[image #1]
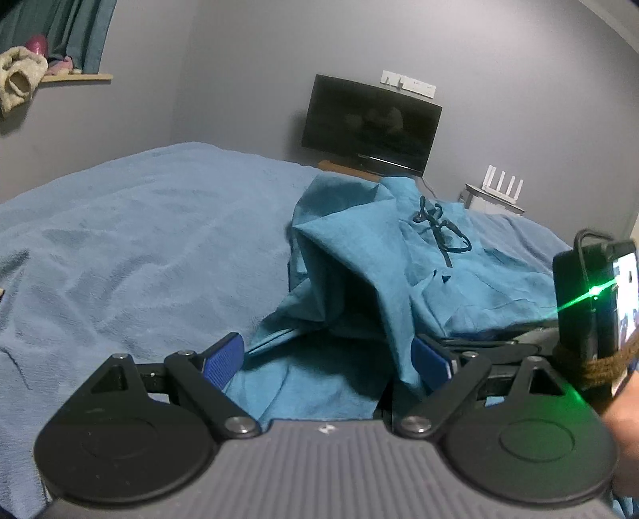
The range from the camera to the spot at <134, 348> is 22 cm.
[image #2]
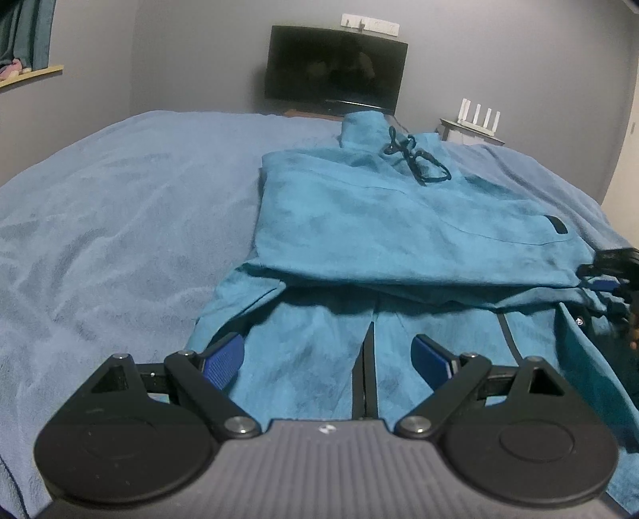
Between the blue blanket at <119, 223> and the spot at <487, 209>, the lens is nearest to the blue blanket at <119, 223>.
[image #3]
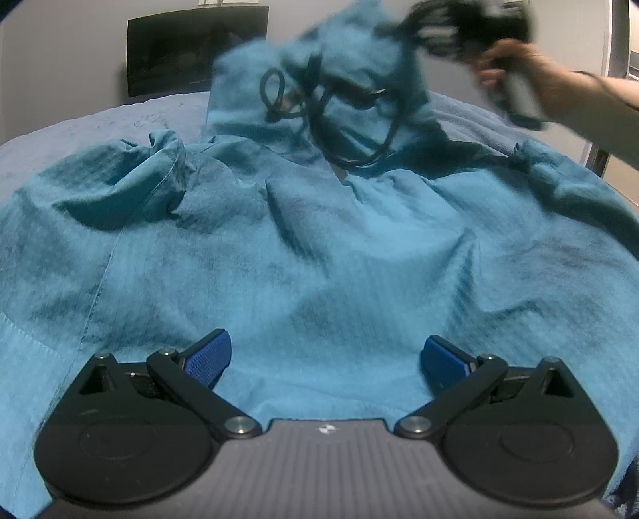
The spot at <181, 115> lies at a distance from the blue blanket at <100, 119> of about 29 cm.
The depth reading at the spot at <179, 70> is 112 cm.
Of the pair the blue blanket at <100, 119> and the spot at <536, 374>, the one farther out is the blue blanket at <100, 119>.
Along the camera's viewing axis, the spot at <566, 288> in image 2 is 29 cm out.
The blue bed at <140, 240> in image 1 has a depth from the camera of 34 cm.
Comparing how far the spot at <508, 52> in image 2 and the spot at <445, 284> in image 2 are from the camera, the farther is the spot at <508, 52> in image 2.
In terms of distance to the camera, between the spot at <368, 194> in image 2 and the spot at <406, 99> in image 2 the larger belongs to the spot at <406, 99> in image 2.
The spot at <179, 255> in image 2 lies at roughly 25 cm from the camera.
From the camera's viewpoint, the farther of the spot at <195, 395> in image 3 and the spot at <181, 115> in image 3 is the spot at <181, 115> in image 3.
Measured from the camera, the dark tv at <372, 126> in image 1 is 154 cm away.
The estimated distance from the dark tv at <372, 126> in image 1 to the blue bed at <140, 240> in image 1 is 151 cm.
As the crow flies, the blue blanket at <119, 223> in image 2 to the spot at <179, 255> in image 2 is 11 cm.
